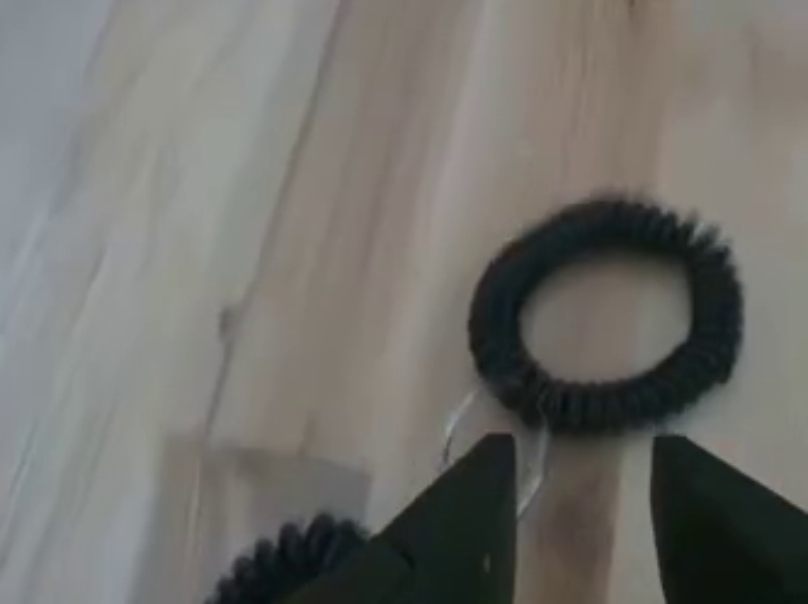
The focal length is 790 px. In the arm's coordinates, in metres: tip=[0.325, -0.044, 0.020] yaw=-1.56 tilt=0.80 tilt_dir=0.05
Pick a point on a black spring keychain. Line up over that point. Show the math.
Black spring keychain: at (607, 314)
Going straight down, the gripper lands at: (584, 523)
Gap right in the picture ≈ 0.006 m
Gap up in the picture ≈ 0.039 m
Picture right, in the arm's axes = (cos(yaw), sin(yaw)) = (cos(-1.56), sin(-1.56)) = (0.011, -1.000)
Picture up, in the arm's axes = (-sin(yaw), cos(yaw)) = (1.000, 0.011)
Move = gap right · picture right + gap up · picture up = 0.006 · (0.011, -1.000) + 0.039 · (1.000, 0.011) = (0.039, -0.006) m
Target = tip + move = (0.325, -0.044) + (0.039, -0.006) = (0.364, -0.050) m
Distance to move = √(0.039² + (-0.006)²) = 0.039 m
Lined up before the move (within 0.02 m)? 0.039 ≥ 0.02, so no
